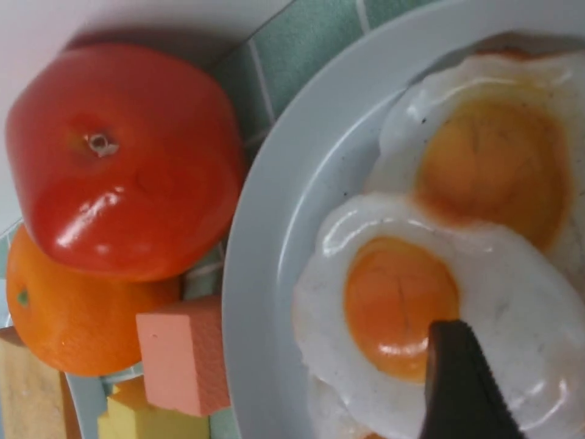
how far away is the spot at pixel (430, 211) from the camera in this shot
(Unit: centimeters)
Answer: Somewhere near 13.7 cm.
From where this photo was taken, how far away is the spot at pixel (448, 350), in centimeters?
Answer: Depth: 9.7 cm.
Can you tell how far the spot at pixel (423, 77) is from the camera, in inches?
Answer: Estimated at 5.7 in.
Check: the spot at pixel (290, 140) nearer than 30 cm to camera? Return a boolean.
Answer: True
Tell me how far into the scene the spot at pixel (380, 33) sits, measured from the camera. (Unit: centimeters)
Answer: Close to 14.4 cm.
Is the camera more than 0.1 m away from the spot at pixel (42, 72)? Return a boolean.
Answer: True
